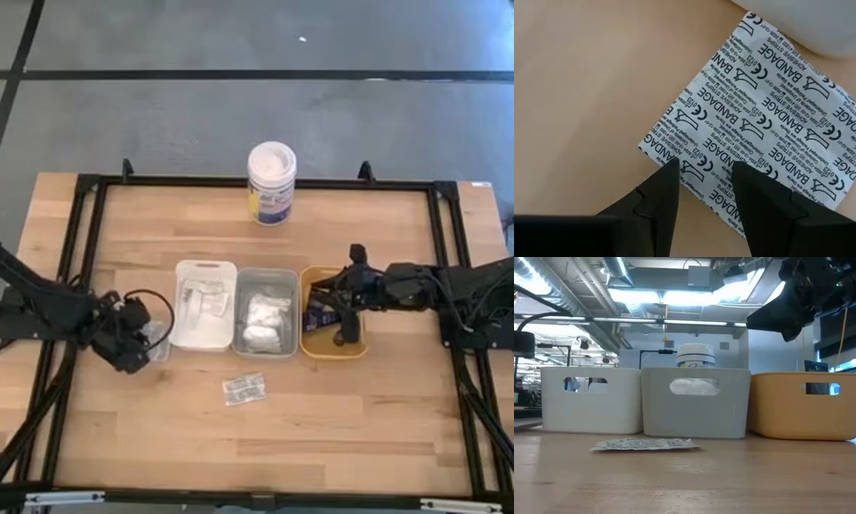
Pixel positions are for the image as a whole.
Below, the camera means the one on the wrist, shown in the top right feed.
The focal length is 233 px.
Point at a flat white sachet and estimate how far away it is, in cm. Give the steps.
Pixel: (776, 121)
Edge pixels: (695, 77), (840, 202)
Size in pixels = sqrt((840 - 695)**2 + (202 - 77)**2) = 191 px
Actual size ~ 8.5 cm
Depth = focal length * actual size / size in pixels = 233 * 8.5 / 191 = 10.4 cm
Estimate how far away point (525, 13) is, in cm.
10.5
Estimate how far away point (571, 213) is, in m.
0.102
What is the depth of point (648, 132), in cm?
10.3
